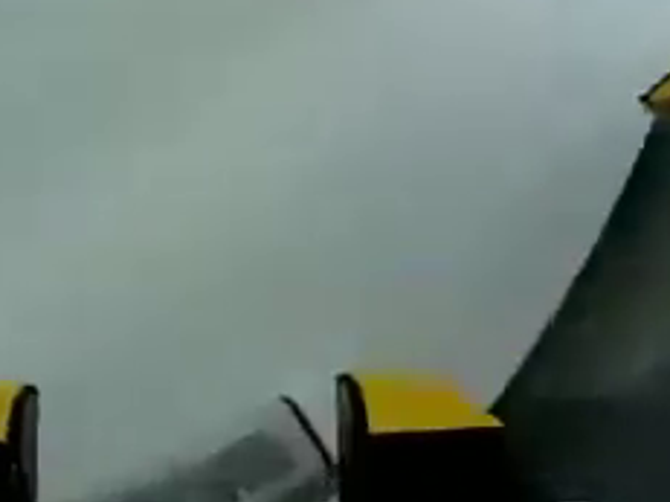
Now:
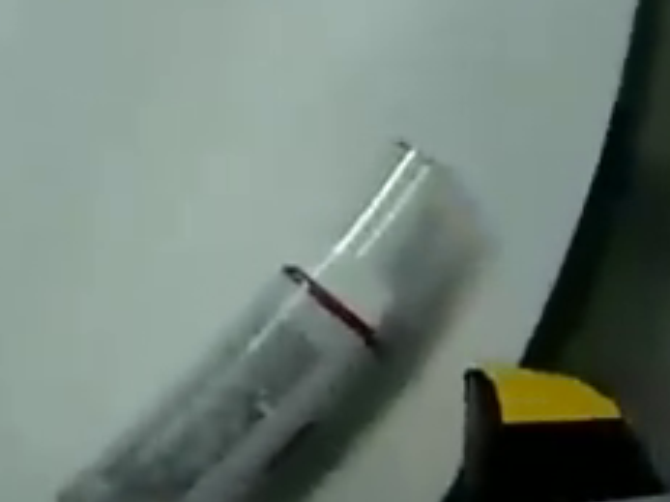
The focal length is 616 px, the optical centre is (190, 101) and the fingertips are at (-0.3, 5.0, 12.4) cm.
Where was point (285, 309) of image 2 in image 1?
[277, 427]
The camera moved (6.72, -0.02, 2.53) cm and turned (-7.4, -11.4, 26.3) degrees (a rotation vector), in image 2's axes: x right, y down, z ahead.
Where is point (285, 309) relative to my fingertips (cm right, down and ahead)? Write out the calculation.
Same point in image 1: (277, 427)
Lens distortion: too large to triangulate
Depth by eye ≈ 12.7 cm
Right of the camera ≈ 2.0 cm
Down from the camera ≈ 4.5 cm
Offset = (right, down, depth) - fingertips = (2.0, 4.5, 12.7) - (-0.3, 5.0, 12.4) = (2.3, -0.5, 0.3) cm
Between the fingers? maybe
